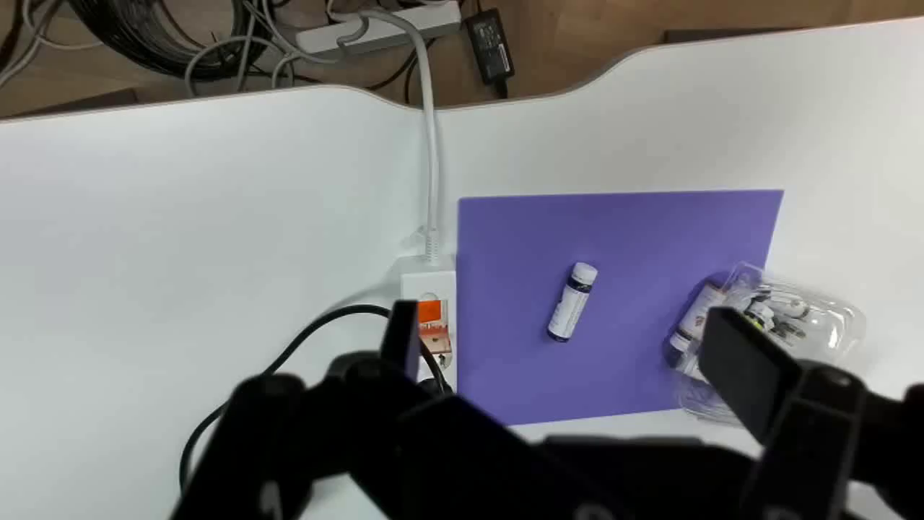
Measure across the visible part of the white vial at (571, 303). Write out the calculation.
Real size ≈ 8.3 cm
Edges: (556, 339), (588, 264)
Apparent size = √((588 - 556)² + (339 - 264)²) = 82 px
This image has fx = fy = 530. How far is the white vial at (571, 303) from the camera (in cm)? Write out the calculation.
Distance from the camera = focal length × real size / apparent size = 530 × 8.3 / 82 = 53.6 cm
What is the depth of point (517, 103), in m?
0.45
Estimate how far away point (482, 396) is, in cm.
56.1
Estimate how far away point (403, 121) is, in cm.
43.5
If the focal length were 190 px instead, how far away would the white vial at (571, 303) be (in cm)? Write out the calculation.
Distance from the camera = focal length × real size / apparent size = 190 × 8.3 / 82 = 19.2 cm
